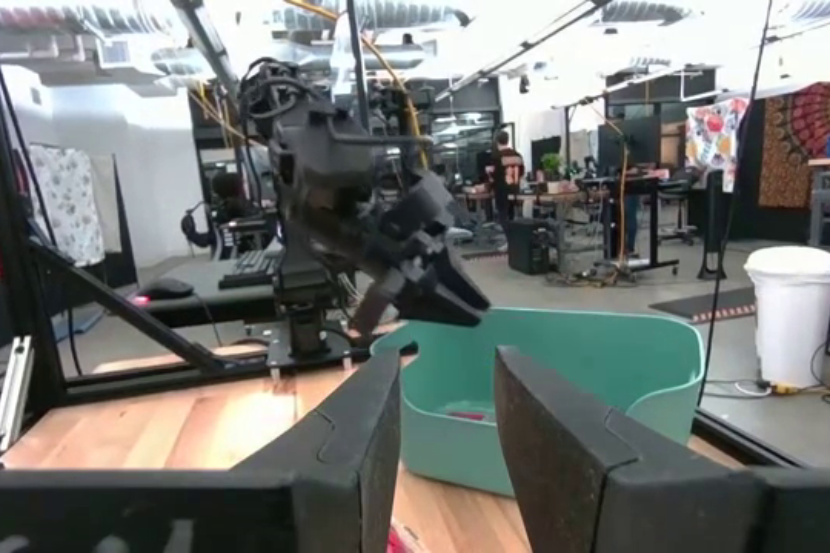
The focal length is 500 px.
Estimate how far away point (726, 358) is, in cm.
265.6
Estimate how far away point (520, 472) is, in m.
0.086
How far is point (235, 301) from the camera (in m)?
0.971
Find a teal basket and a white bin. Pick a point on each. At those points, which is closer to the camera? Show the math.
Teal basket: pixel (629, 355), depth ≈ 52.4 cm
White bin: pixel (793, 271), depth ≈ 213.3 cm
Comparison: 52.4 < 213.3
Answer: teal basket
